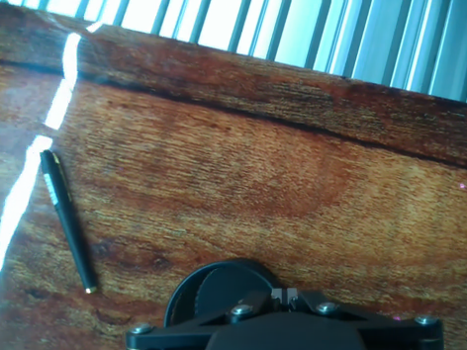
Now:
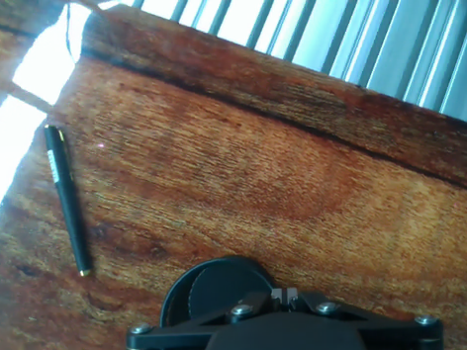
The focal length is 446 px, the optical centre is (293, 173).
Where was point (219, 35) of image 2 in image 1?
[199, 42]
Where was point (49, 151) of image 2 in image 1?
[46, 175]
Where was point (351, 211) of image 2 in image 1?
[349, 202]
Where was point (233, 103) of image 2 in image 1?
[221, 108]
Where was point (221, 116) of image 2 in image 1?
[209, 122]
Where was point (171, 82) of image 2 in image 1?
[158, 94]
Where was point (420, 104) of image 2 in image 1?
[408, 88]
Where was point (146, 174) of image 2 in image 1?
[142, 187]
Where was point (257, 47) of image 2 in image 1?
[239, 50]
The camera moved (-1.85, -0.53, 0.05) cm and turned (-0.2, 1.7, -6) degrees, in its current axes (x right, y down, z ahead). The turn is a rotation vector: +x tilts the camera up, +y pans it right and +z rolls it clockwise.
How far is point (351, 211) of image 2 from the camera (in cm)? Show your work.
Same point in image 1: (349, 202)
Lens distortion: small
With the camera's turn undone = (349, 202) rotated by (0.2, -1.7, 6) degrees = (332, 205)
Shift in x = 332 − 351 = -19 px
Pixels from centre = 332 − 293 = 39 px
Depth = (focal length × move right − pixels from centre × move ahead) / shift = (446 × (-1.85) − 39 × 0.05) / (-19) = (-825.1 − 1.95) / (-19) = -827.05 / (-19) = 43.5 cm
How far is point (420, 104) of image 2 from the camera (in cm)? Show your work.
Same point in image 1: (408, 88)
Lens distortion: small
With the camera's turn undone = (408, 88) rotated by (0.2, -1.7, 6) degrees = (402, 99)
Shift in x = 402 − 420 = -18 px
Pixels from centre = 402 − 293 = 109 px
Depth = (focal length × move right − pixels from centre × move ahead) / shift = (446 × (-1.85) − 109 × 0.05) / (-18) = (-825.1 − 5.45) / (-18) = -830.55 / (-18) = 46.1 cm
